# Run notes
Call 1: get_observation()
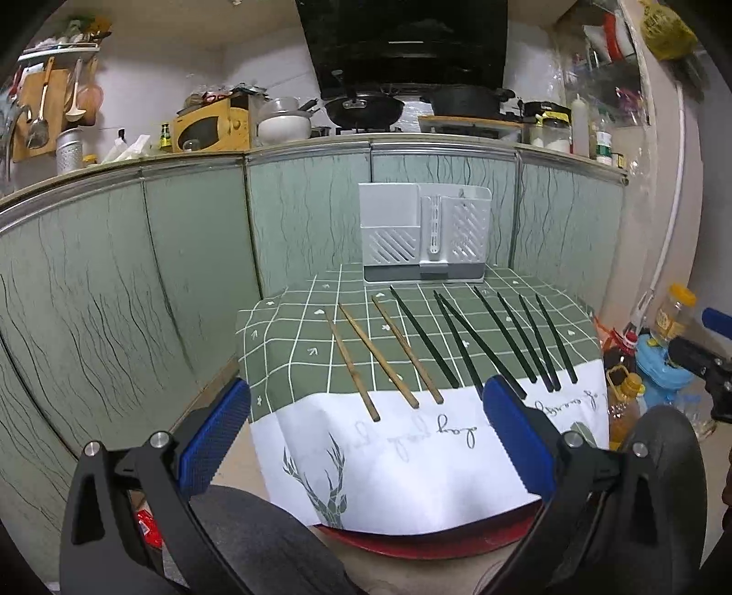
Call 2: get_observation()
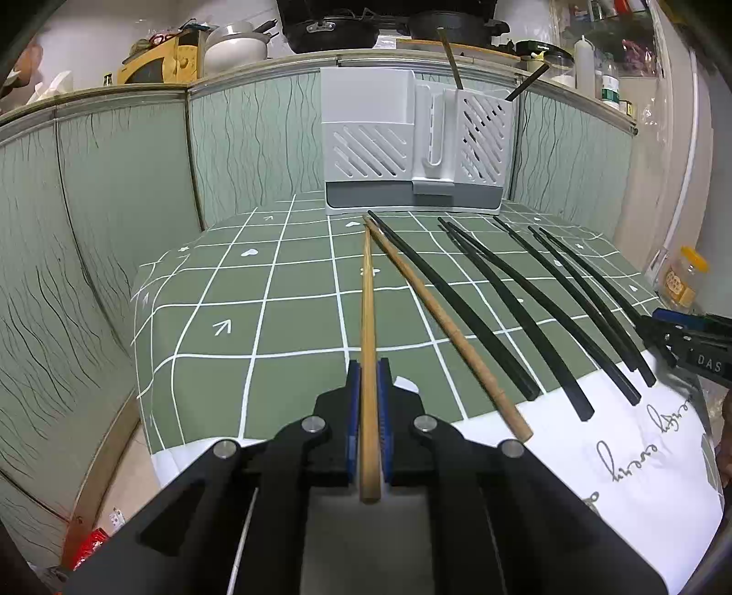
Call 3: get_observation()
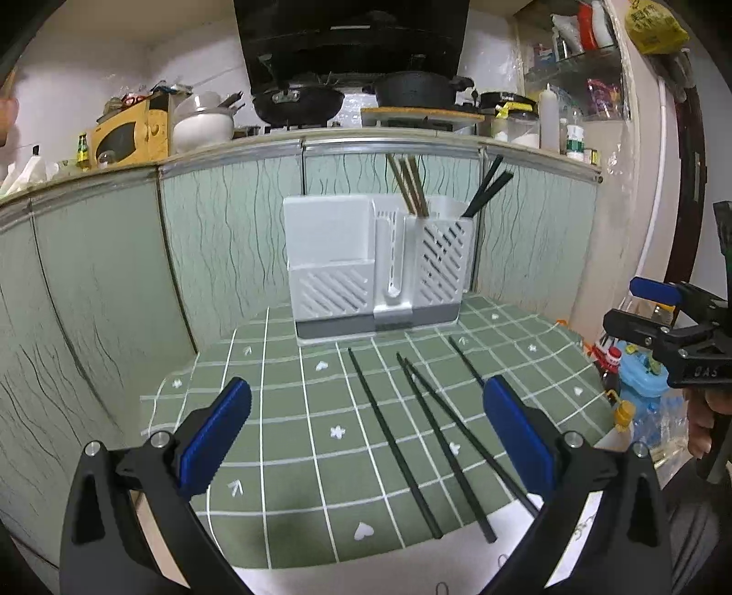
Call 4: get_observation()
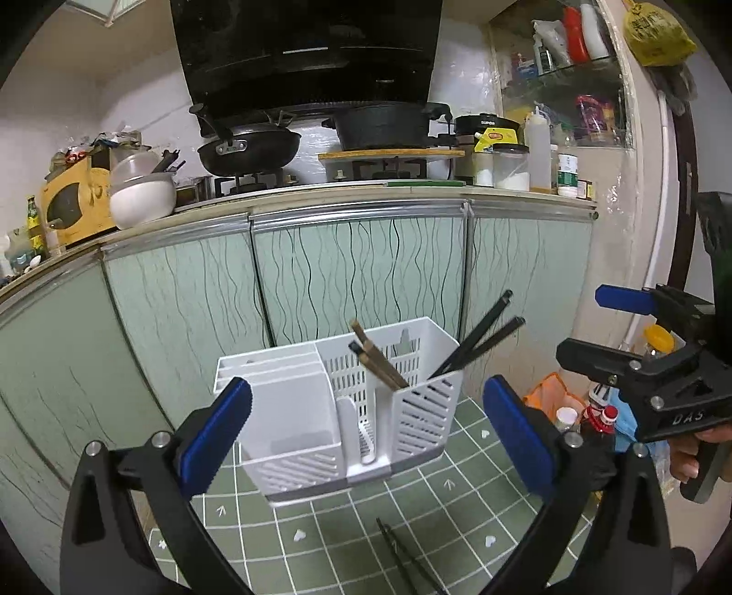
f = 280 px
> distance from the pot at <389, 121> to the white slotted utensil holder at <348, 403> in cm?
approx 71.6 centimetres
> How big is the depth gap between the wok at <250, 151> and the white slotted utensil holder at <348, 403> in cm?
Looks like 37.8 centimetres.
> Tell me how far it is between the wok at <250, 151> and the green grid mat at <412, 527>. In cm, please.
I get 83.5 centimetres.
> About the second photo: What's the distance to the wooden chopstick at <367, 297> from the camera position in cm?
17.3 centimetres, roughly.
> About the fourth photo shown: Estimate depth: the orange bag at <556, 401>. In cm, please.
About 64.6 centimetres from the camera.
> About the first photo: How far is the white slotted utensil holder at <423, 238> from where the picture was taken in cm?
Maybe 48.9 centimetres.
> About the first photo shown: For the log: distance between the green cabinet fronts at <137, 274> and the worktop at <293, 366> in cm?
About 50.3 centimetres.
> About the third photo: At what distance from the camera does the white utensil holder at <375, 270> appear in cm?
It's about 35.1 centimetres away.
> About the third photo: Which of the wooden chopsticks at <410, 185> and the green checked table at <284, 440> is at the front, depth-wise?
The nearer one is the green checked table.
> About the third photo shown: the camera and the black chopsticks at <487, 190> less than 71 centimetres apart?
yep
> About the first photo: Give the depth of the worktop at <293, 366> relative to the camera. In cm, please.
31.5 centimetres, roughly.
